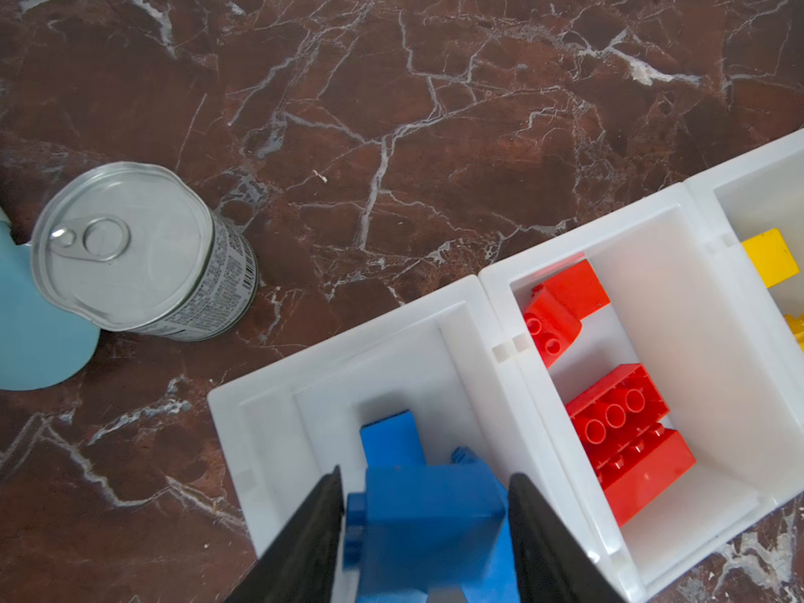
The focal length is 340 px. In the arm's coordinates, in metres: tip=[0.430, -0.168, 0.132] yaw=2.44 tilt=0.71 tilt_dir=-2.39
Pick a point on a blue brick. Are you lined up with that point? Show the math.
Blue brick: pixel (435, 516)
Where the gripper would land if lowered vertically: (422, 495)
Gap right in the picture ≈ 0.003 m
Gap up in the picture ≈ -0.002 m
Picture right, in the arm's axes = (cos(yaw), sin(yaw)) = (cos(2.44), sin(2.44)) = (-0.764, 0.645)
Picture up, in the arm's axes = (-sin(yaw), cos(yaw)) = (-0.645, -0.764)
Move = gap right * picture right + gap up * picture up = 0.003 * (-0.764, 0.645) + (-0.002) * (-0.645, -0.764) = (-0.001, 0.003) m
New position = tip + move = (0.430, -0.168) + (-0.001, 0.003) = (0.429, -0.165) m
Distance to move = sqrt((-0.001)^2 + 0.003^2) = 0.003 m
Lined up (within 0.02 m)? 0.003 < 0.02, so yes
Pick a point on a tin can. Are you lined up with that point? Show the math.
Tin can: pixel (143, 249)
Where the gripper would land if lowered vertically: (422, 495)
Gap right in the picture ≈ -0.126 m
Gap up in the picture ≈ 0.087 m
Picture right, in the arm's axes = (cos(yaw), sin(yaw)) = (cos(2.44), sin(2.44)) = (-0.764, 0.645)
Picture up, in the arm's axes = (-sin(yaw), cos(yaw)) = (-0.645, -0.764)
Move = gap right * picture right + gap up * picture up = -0.126 * (-0.764, 0.645) + 0.087 * (-0.645, -0.764) = (0.040, -0.148) m
New position = tip + move = (0.430, -0.168) + (0.040, -0.148) = (0.470, -0.316) m
Distance to move = sqrt(0.040^2 + (-0.148)^2) = 0.153 m
Lined up (within 0.02 m)? 0.153 >= 0.02, so no
